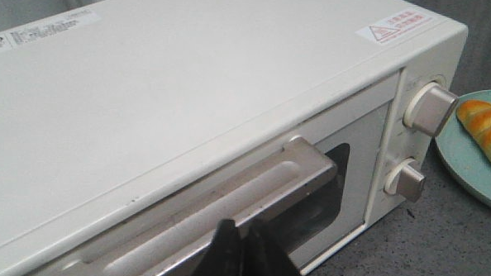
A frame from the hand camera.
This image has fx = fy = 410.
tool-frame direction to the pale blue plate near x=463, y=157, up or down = down
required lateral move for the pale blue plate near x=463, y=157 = right
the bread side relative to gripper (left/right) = right
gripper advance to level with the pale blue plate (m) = 0.302
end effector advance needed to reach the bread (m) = 0.320
